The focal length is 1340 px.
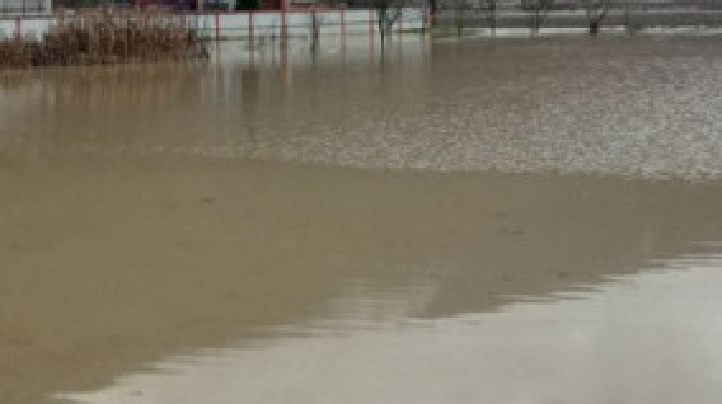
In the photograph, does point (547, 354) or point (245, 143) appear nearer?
point (547, 354)

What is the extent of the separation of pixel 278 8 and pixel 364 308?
46845 millimetres

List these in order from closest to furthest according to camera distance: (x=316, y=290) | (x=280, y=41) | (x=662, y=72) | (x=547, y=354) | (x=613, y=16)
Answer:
(x=547, y=354) < (x=316, y=290) < (x=662, y=72) < (x=280, y=41) < (x=613, y=16)

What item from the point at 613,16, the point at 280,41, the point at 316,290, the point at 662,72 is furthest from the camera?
the point at 613,16

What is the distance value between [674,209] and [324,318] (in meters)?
5.84

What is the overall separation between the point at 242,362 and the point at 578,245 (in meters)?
4.70

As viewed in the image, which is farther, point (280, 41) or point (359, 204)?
point (280, 41)

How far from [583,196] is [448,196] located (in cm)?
155

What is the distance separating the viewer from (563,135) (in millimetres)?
21422

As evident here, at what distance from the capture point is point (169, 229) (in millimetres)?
13802

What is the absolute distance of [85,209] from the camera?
15.1 m

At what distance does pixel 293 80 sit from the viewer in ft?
112

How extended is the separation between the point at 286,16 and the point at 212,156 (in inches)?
1340

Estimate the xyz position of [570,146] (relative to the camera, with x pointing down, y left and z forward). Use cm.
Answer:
(-84, -317, 2015)

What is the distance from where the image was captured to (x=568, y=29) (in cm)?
6315

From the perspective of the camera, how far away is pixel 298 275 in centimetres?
1169

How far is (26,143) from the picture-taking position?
21.4 metres

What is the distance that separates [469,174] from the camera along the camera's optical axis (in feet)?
57.0

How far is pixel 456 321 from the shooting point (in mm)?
10166

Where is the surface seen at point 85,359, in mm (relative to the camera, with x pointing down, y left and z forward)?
(1062, 1870, 9239)

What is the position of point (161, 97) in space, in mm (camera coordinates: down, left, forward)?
(-2323, 4435, 29778)

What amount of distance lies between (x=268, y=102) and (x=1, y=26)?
17.5 metres

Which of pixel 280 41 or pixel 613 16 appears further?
pixel 613 16
